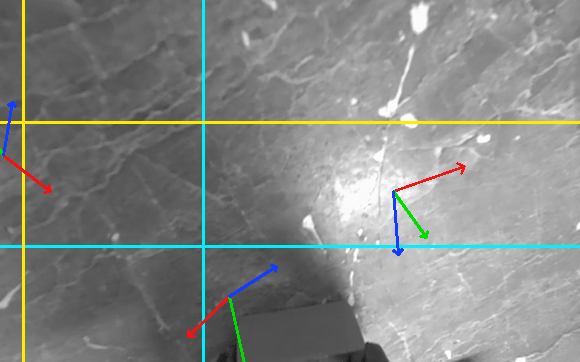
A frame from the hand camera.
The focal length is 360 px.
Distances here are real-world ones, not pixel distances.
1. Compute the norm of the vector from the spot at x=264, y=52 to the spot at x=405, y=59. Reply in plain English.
They're about 30 mm apart.
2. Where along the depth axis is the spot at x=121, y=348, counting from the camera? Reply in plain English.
Approximately 90 mm.
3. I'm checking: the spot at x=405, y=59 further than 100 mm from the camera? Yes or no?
No.
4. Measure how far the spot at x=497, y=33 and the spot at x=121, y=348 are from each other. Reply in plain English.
Just about 112 mm.
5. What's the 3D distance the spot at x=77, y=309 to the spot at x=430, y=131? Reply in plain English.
My estimate is 90 mm.
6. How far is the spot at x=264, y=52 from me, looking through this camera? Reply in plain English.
It's roughly 69 mm from the lens.
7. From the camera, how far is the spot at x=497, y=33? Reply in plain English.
76 mm from the camera.
